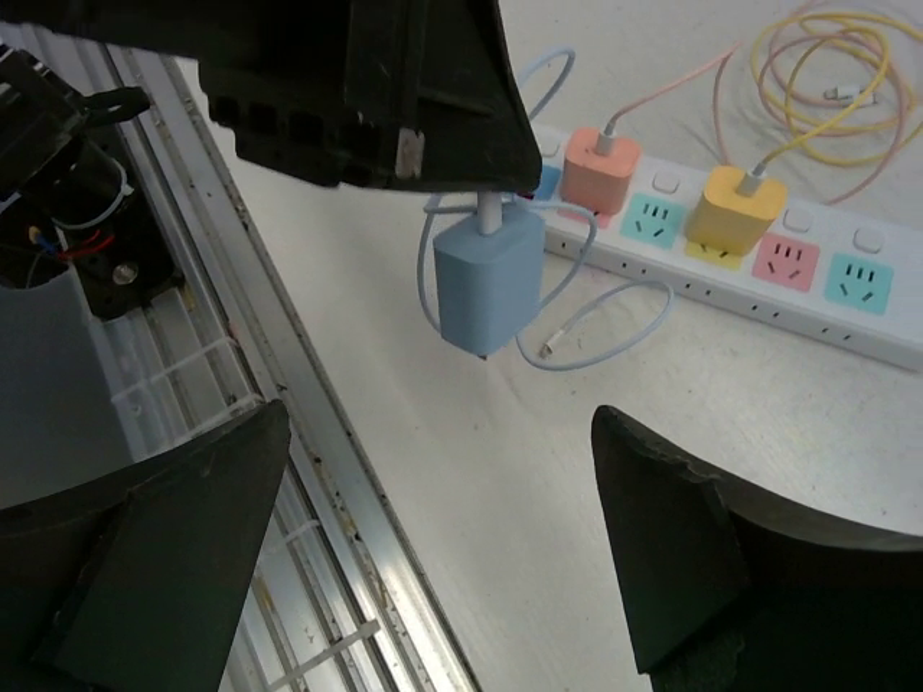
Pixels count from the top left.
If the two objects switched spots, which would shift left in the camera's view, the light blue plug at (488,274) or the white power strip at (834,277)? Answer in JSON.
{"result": "the white power strip"}

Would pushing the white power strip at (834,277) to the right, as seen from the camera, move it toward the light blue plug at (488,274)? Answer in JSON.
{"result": "no"}

